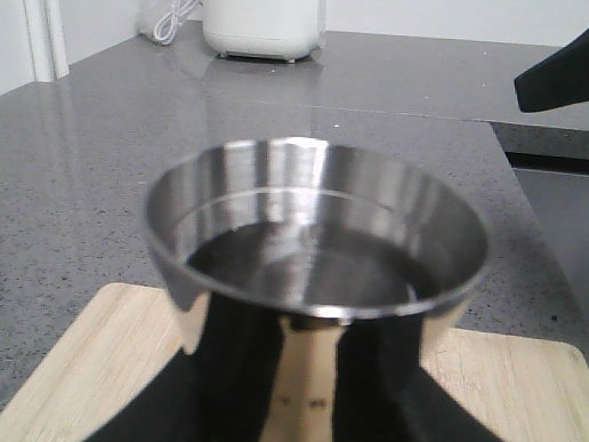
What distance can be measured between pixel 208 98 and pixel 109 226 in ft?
1.11

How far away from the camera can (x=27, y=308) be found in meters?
0.34

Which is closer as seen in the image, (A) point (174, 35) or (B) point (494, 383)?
(B) point (494, 383)

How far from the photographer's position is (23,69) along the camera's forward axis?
0.72m

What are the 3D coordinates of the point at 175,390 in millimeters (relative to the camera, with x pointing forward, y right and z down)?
(81, -17, 24)

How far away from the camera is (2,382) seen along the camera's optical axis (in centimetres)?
28.8

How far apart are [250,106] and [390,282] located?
62.3 centimetres

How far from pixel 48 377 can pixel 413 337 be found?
0.24m

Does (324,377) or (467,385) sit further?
(467,385)

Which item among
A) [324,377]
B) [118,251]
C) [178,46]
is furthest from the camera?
[178,46]

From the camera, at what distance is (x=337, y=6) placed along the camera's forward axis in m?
1.18

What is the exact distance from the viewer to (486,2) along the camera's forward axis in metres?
1.15

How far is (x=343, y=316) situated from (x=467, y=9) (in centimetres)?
124.4

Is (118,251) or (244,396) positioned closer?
(244,396)

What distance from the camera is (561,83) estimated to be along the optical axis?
0.31 m

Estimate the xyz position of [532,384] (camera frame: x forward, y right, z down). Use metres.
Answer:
(0.289, 0.119, 0.081)

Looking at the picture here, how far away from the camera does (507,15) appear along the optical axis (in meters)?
1.17

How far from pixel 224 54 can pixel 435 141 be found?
0.44m

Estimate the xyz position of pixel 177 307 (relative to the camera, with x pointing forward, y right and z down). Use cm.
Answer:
(7.9, -1.6, 1.2)

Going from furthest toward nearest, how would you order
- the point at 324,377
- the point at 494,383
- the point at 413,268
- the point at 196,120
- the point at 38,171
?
the point at 196,120 → the point at 38,171 → the point at 494,383 → the point at 413,268 → the point at 324,377

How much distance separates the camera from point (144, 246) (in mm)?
410

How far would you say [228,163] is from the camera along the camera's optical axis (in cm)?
10.6

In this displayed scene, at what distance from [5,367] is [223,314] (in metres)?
0.28
